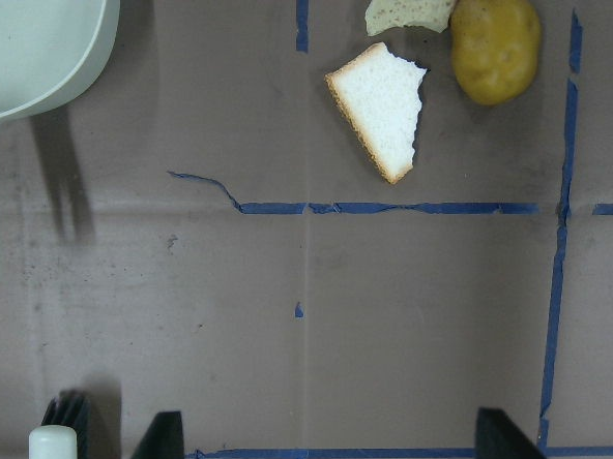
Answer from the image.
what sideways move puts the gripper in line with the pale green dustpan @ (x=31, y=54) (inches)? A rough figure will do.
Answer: 9 in to the left
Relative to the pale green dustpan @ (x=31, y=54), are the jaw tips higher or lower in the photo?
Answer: lower
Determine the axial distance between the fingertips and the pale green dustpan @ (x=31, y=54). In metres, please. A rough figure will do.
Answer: 0.27 m
